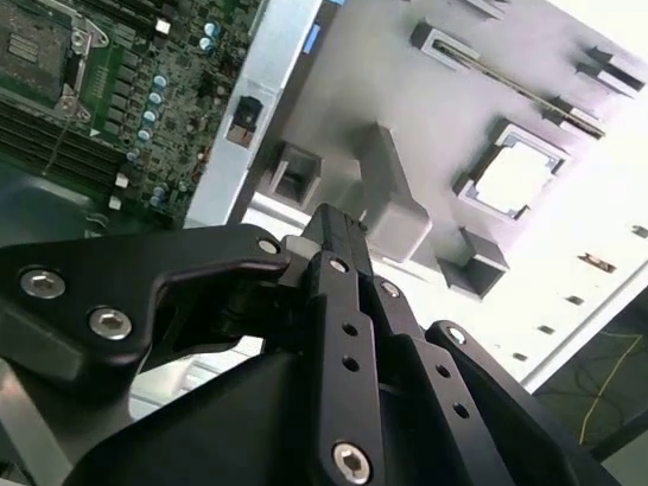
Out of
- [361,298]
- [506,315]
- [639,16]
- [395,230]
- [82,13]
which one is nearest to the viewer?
[361,298]

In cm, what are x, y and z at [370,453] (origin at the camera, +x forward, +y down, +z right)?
(6.7, 3.0, 0.7)

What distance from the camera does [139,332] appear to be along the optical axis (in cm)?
7.2

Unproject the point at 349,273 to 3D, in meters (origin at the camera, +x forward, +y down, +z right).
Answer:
(0.125, 0.008, 0.007)

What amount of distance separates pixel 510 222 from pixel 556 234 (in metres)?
0.054

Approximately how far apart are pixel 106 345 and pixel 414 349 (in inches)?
2.44

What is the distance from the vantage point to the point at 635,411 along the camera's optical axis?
170.8 cm

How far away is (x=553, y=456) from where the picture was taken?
9.2 centimetres

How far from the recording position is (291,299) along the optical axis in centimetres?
11.6

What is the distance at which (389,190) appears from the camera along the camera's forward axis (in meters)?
0.250

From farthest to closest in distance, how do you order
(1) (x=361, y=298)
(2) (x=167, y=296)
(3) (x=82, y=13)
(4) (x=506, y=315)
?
(4) (x=506, y=315) > (3) (x=82, y=13) > (1) (x=361, y=298) > (2) (x=167, y=296)

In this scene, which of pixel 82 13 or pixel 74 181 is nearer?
pixel 82 13

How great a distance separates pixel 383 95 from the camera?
1.108 feet

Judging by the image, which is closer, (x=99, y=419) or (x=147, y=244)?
(x=99, y=419)

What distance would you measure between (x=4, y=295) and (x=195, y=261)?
1.45 inches

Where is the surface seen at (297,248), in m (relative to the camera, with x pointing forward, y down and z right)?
(0.135, 0.002, -0.008)

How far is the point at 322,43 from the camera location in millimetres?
318

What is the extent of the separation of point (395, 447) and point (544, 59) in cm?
32.5

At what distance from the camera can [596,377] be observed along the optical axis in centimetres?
161.3

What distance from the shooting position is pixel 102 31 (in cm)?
30.3

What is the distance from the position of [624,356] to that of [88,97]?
5.751 ft

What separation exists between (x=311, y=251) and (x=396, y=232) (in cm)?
10.7

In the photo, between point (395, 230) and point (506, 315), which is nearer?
point (395, 230)
